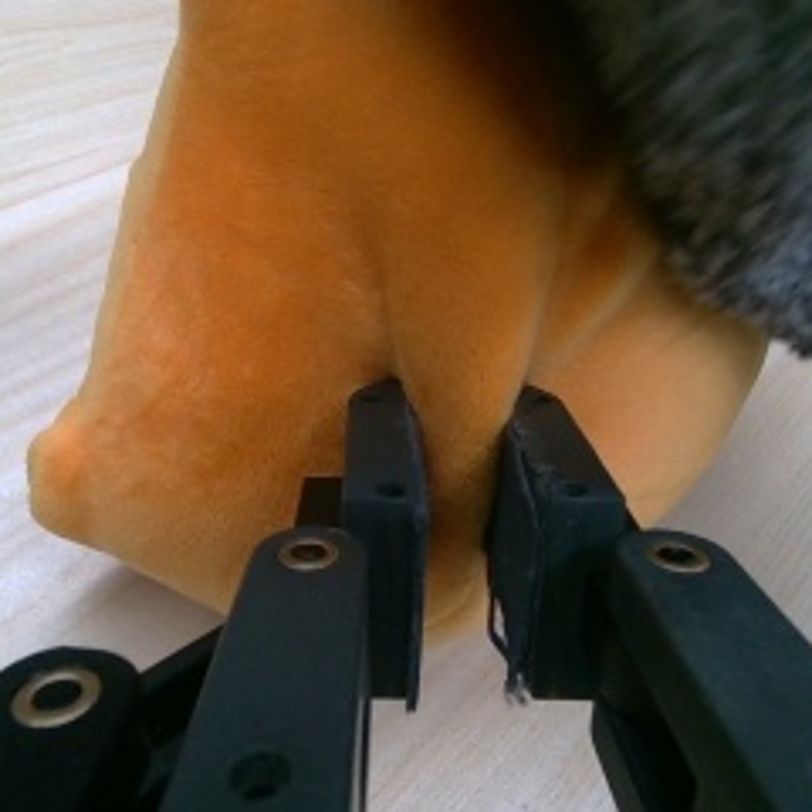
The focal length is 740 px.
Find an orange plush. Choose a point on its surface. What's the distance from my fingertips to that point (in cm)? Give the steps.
Where the fingertips would meet: pixel (448, 454), depth ≈ 11.4 cm
Orange plush: pixel (384, 224), depth ≈ 10.9 cm
Ahead = object depth - fingertip depth = 10.9 - 11.4 = -0.5 cm
Right of the fingertips ≈ -1.0 cm
Down from the fingertips ≈ -3.4 cm
Total distance = √(ahead² + right² + down²) = √((-0.5)² + (-1.0)² + (-3.4)²) = 3.6 cm
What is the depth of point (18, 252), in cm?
19.9
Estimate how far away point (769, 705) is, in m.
0.052
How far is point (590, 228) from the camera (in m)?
0.112
